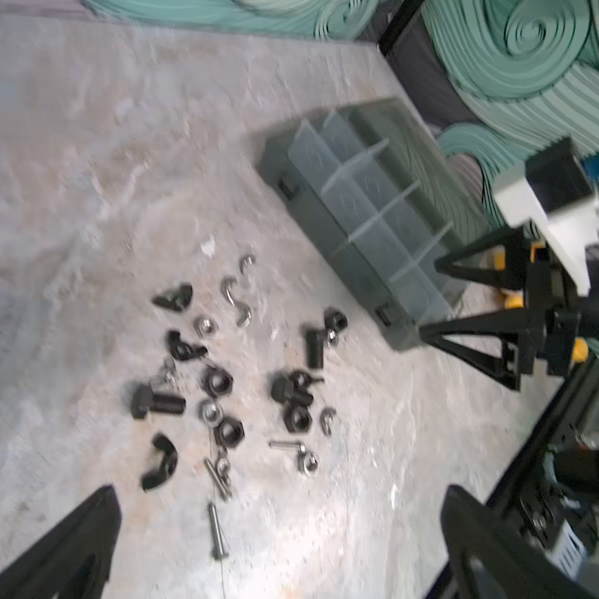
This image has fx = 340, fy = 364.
If the image is revealed gradually from the bottom up, which of the thin screw at (212, 510) or the silver nut at (212, 413) appears first?
Options: the thin screw | the silver nut
the thin screw
Swiping the silver nut at (212, 413) away from the gripper: left or right, from the camera's view?
Options: right | left
left
